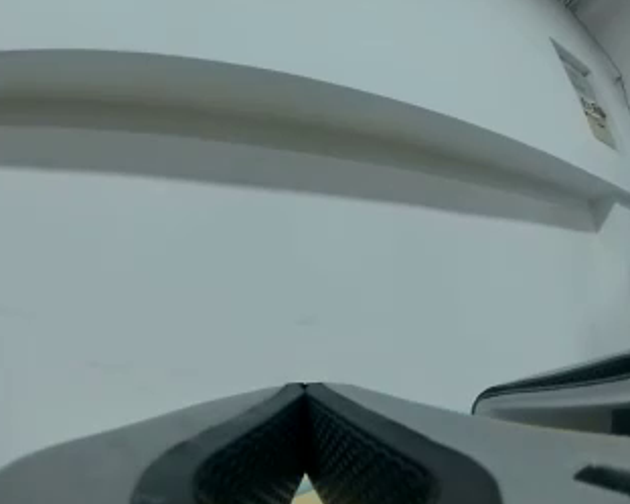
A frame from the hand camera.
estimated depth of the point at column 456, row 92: 664 millimeters.
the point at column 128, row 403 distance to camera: 455 millimeters.
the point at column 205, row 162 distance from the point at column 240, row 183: 83 millimeters.
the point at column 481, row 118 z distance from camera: 672 millimeters.
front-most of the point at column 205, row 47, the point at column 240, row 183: The point at column 205, row 47.
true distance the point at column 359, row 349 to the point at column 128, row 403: 455 millimeters.
